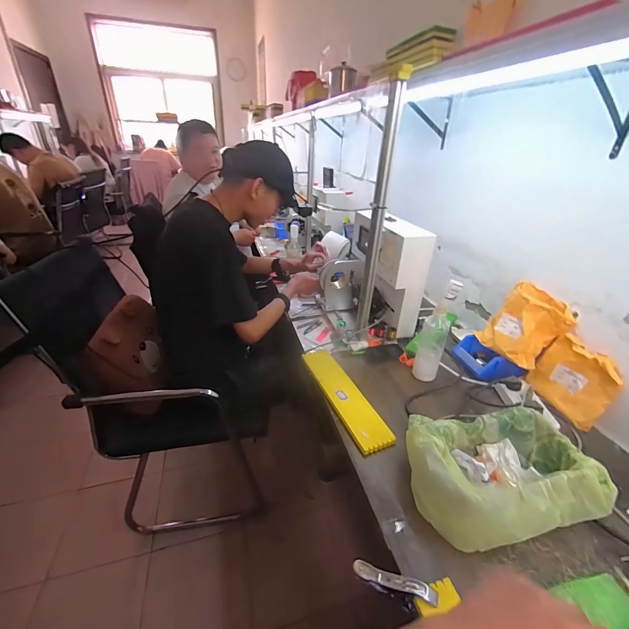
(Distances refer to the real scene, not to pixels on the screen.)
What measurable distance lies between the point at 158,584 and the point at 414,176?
1709 millimetres

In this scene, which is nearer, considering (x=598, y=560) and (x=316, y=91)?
(x=598, y=560)

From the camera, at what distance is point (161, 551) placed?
1.080 m

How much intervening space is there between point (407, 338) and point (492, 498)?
573 mm

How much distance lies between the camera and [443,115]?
3.698 ft

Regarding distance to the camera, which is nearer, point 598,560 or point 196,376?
point 598,560

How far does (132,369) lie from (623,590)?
1.095 meters

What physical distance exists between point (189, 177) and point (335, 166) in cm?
101.3

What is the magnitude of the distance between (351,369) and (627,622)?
616 mm

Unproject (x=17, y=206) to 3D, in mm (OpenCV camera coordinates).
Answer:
(-1906, -689, 2009)

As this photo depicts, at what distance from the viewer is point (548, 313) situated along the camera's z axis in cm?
76.6

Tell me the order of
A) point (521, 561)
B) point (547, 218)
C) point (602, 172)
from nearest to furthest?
point (521, 561) → point (602, 172) → point (547, 218)

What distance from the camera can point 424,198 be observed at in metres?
1.245

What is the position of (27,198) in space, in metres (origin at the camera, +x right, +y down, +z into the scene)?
(-1.909, -0.768, 2.087)

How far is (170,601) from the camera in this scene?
1013 mm

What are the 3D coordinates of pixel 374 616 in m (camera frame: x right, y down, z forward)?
(0.171, 0.858, 0.879)

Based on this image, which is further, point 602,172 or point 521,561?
point 602,172

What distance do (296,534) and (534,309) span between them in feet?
3.510

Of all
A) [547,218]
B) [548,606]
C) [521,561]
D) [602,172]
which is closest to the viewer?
[548,606]

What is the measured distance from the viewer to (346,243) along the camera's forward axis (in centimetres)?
130.9

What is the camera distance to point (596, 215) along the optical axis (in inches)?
30.81

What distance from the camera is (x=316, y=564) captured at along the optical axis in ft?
3.560

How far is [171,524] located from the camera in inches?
43.99
